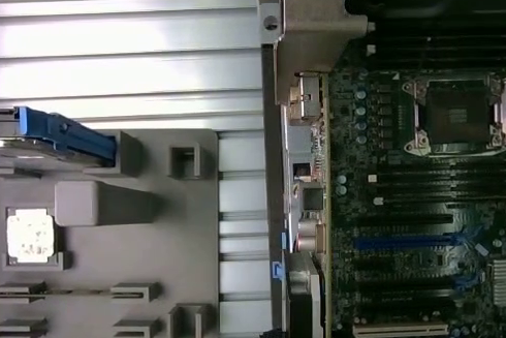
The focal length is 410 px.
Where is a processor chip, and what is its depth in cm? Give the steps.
Location: (31, 232)
Edge pixels: (30, 209), (30, 263)
Size in pixels = 263 - 209 = 54 px
True size: about 5.0 cm
Depth = focal length * true size / size in pixels = 410 * 5.0 / 54 = 38.0 cm
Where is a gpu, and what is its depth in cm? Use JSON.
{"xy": [305, 320], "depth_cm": 13.9}
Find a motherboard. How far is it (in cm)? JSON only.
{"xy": [441, 195], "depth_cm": 38.0}
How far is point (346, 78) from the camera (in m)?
0.38
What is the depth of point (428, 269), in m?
0.38
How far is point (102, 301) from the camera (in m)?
0.39
